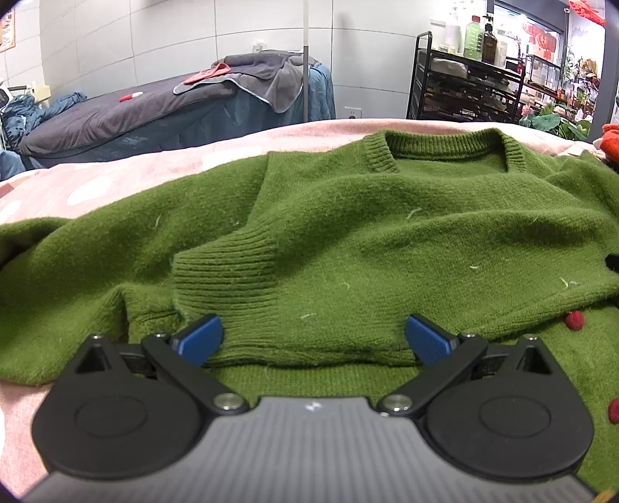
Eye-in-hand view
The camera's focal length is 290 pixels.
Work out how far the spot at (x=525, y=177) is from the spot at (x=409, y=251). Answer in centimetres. 15 cm
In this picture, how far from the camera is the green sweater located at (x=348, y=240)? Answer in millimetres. 175 mm
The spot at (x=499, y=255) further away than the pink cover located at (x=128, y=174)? nope
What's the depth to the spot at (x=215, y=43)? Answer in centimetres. 110 cm
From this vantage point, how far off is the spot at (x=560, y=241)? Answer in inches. 6 in
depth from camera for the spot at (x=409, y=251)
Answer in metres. 0.16 m
